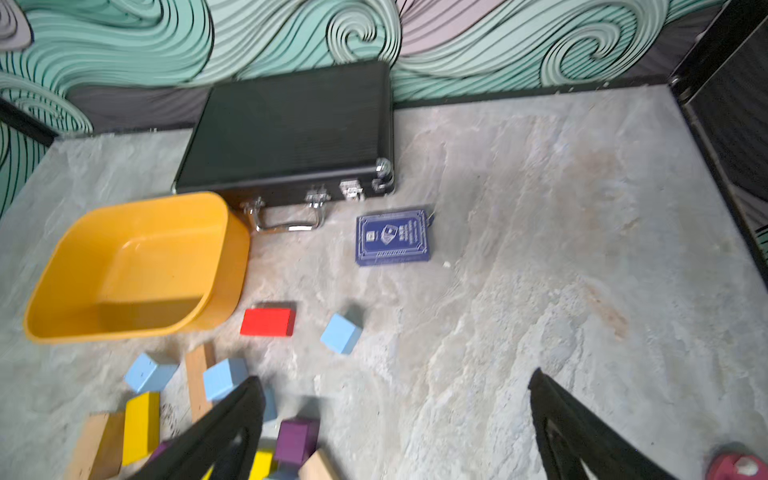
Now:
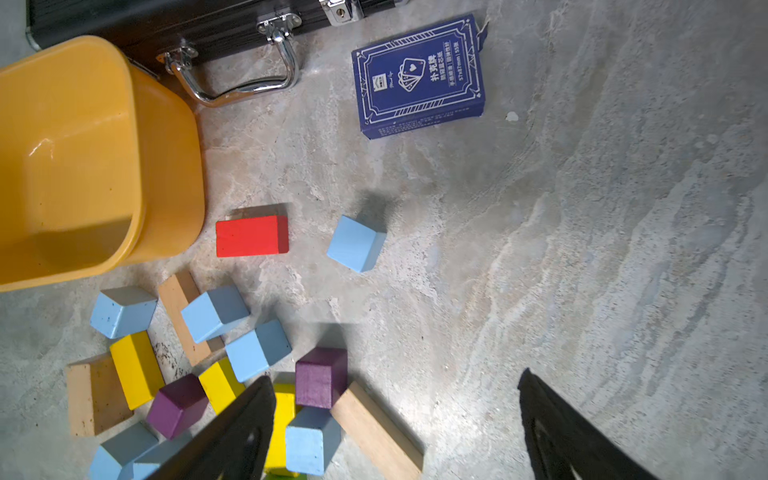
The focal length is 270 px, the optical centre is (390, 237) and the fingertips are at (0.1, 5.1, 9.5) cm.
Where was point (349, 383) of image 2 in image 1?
[317, 448]
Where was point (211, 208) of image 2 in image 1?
[243, 299]
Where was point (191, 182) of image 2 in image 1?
[238, 279]
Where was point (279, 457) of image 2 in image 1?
out of view
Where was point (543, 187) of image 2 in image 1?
[463, 309]
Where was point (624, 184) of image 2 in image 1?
[511, 313]
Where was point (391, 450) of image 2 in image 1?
out of view
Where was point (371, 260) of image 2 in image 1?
[350, 347]
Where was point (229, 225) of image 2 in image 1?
[254, 312]
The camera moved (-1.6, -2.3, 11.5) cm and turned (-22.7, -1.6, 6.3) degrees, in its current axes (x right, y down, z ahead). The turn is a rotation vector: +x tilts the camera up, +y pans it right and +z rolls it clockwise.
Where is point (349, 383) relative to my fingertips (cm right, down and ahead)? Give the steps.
Match in image 1: (317, 448)
Lens distortion: small
Corrected for the turn = (317, 448) rotated by (22.7, 1.6, -6.3) degrees = (352, 315)
Parallax in y = 315 - 383 = -68 px
Pixels from centre = 315 - 237 = 78 px
Depth = (focal length · move down - pixels from centre · move ahead) / parallax = (270 · (-2.3) - 78 · 11.5) / (-68) = (-621 - 897) / (-68) = -1518 / (-68) = 22.3 cm
Right of the camera ≈ -3.4 cm
Down from the camera ≈ 11.2 cm
Offset = (right, down, depth) - fingertips = (-3.4, 11.2, 22.3) - (0.1, 5.1, 9.5) = (-3.5, 6.1, 12.8) cm
Is that point where the fingertips would close? no
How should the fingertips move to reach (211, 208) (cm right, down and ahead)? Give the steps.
Match in image 1: (243, 299)
Lens distortion: small
Corrected for the turn = (243, 299) rotated by (22.7, 1.6, -6.3) degrees = (257, 206)
Parallax in x = 257 - 211 = 46 px
Pixels from centre = 257 - 390 = -133 px
Depth = (focal length · move right - pixels from centre · move ahead) / parallax = (270 · (-1.6) - (-133) · 11.5) / 46 = (-432 - (-1529.5)) / 46 = 1097.5 / 46 = 23.9 cm
Right of the camera ≈ -15.9 cm
Down from the camera ≈ -2.4 cm
Offset = (right, down, depth) - fingertips = (-15.9, -2.4, 23.9) - (0.1, 5.1, 9.5) = (-16.0, -7.5, 14.4) cm
Is that point where the fingertips would close? no
